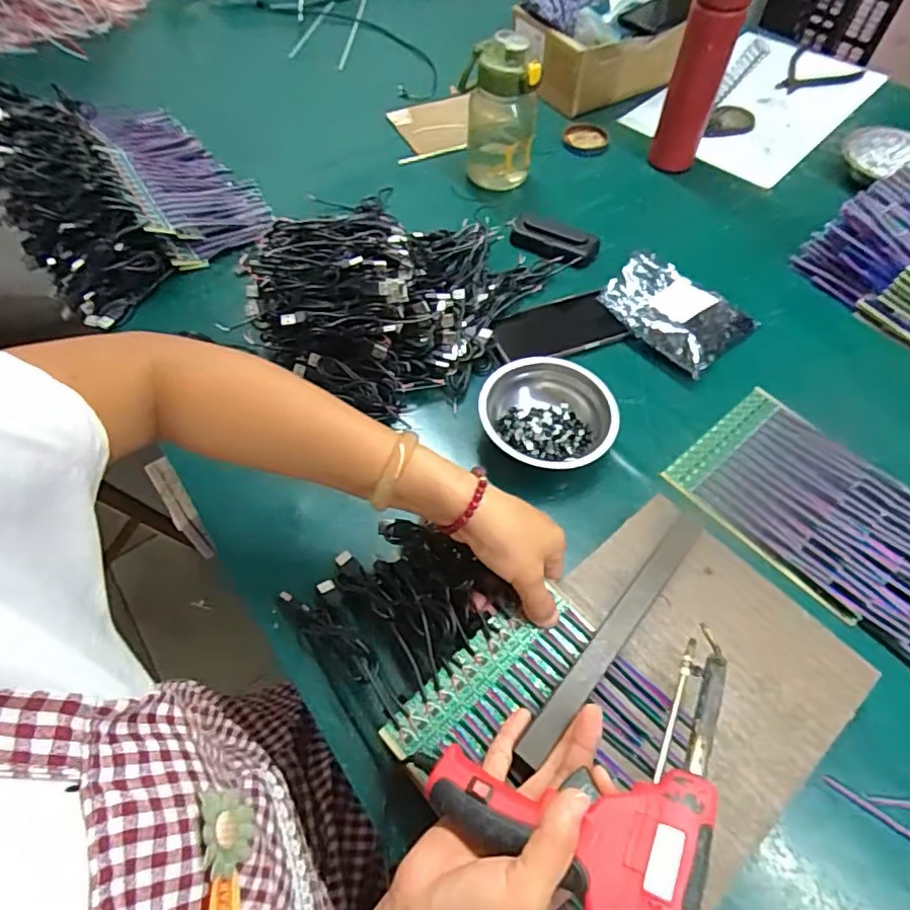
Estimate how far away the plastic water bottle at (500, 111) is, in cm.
76.9
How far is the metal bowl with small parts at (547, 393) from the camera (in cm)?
57.0
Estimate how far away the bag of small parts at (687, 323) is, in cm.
66.3
